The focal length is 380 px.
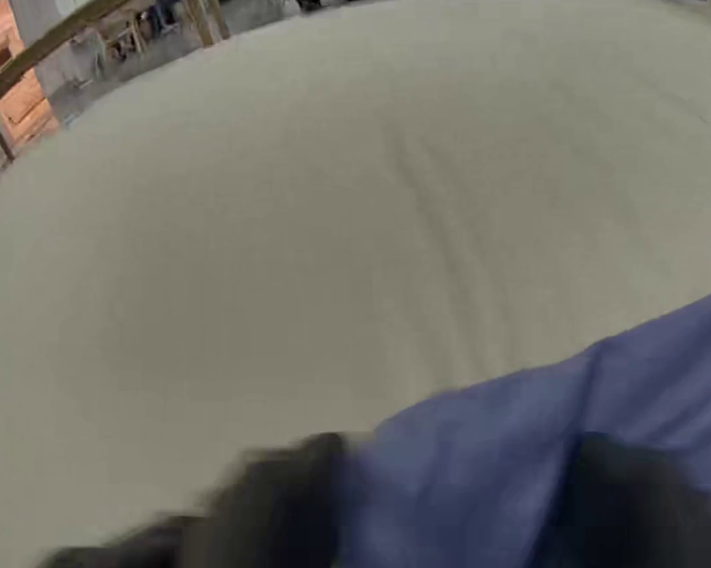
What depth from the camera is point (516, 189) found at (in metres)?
0.162

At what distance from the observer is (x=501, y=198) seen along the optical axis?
0.526ft

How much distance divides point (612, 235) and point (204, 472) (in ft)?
0.601

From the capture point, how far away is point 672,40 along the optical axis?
287 mm

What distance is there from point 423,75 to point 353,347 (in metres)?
0.242

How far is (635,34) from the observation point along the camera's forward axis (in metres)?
0.300

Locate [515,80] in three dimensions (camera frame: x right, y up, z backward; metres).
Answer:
(0.114, 0.157, -0.240)

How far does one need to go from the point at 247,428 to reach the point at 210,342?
43 millimetres

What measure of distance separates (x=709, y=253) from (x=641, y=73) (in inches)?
9.02

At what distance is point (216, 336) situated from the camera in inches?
6.01

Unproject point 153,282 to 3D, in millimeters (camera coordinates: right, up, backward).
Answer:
(-109, 0, -188)

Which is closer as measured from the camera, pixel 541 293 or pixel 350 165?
pixel 541 293

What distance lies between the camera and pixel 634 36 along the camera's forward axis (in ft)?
0.970

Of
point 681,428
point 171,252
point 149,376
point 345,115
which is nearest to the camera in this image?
point 681,428

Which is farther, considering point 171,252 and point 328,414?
point 171,252

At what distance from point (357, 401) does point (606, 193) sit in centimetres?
14.5

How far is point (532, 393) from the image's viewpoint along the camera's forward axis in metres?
0.102

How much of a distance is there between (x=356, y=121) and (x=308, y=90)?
0.097 m

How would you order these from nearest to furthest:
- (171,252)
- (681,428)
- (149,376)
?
1. (681,428)
2. (149,376)
3. (171,252)

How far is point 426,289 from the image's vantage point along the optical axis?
13.9cm

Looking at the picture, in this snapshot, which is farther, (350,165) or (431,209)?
(350,165)

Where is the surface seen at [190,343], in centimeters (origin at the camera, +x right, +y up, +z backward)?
(-7.2, -2.5, -15.5)

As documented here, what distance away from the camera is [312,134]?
0.789ft
